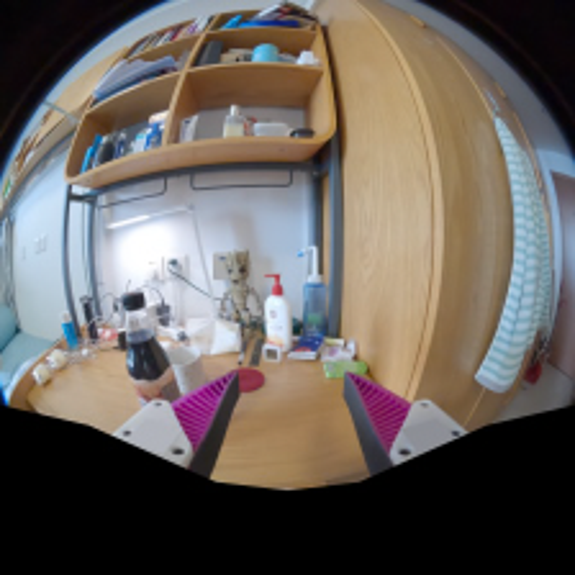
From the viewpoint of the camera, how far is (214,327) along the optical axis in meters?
0.562

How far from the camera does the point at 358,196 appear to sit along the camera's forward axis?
47.2 centimetres

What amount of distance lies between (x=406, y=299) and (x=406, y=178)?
200 mm

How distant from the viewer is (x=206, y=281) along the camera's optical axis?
74.0 cm

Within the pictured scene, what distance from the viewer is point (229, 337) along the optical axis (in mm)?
539

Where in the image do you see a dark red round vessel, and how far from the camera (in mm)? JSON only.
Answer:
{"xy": [252, 378], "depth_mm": 450}

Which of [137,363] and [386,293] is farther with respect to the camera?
[386,293]

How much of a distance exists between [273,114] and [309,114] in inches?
5.74

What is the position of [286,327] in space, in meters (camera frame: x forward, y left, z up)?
(0.551, 0.007, -0.102)

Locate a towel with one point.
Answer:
(522, 257)

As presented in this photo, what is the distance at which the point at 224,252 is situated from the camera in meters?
0.698

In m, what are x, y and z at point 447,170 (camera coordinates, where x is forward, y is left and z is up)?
(0.219, -0.222, 0.162)

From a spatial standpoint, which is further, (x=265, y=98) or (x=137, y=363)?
(x=265, y=98)

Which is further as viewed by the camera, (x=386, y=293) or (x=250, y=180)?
(x=250, y=180)

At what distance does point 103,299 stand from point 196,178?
60.3 centimetres

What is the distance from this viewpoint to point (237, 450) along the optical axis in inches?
10.30

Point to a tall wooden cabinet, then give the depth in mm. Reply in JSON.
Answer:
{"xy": [411, 206], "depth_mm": 297}

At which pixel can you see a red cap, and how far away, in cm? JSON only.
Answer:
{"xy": [275, 291], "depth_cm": 55.0}

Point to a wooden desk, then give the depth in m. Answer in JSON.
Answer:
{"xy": [288, 432], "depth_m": 0.304}

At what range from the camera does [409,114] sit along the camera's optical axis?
234 mm

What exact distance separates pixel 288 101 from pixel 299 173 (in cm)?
29.9

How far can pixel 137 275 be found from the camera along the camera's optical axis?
687mm

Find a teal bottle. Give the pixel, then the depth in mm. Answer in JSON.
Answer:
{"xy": [314, 304], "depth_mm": 613}
